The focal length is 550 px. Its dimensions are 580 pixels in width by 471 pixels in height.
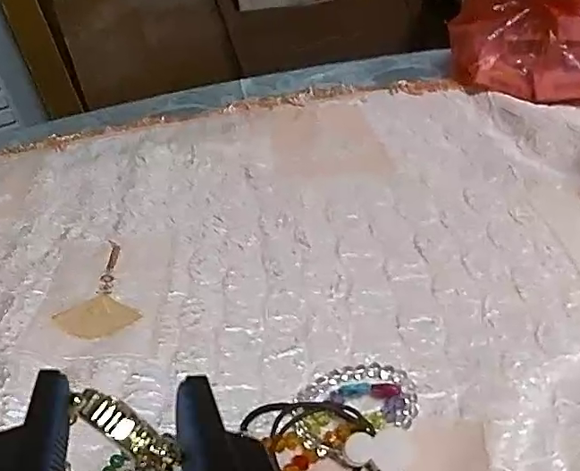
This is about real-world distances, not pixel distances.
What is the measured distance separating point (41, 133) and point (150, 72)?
1.383ft

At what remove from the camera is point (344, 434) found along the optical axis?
0.256 metres

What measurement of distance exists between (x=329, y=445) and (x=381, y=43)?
864 millimetres

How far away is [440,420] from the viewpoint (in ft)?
0.863

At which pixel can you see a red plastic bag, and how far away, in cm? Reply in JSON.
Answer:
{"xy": [542, 31], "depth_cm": 47.4}

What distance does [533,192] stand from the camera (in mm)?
400

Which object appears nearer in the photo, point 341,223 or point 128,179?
point 341,223

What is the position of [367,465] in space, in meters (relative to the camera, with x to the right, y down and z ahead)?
(0.043, 0.109, 0.250)

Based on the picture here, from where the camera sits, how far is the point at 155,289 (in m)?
0.384

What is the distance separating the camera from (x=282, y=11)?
94.7cm

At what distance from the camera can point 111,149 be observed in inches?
23.51

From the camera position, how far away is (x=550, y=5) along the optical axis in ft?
1.510

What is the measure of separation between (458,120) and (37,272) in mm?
413

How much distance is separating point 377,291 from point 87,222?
0.279 m

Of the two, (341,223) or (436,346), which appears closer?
(436,346)

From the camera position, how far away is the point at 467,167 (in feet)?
1.455

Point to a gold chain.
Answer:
(110, 422)

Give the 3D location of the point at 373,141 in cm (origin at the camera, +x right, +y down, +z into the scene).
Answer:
(7.9, -8.5, 49.9)

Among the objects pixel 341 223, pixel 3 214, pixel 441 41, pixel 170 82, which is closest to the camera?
pixel 341 223
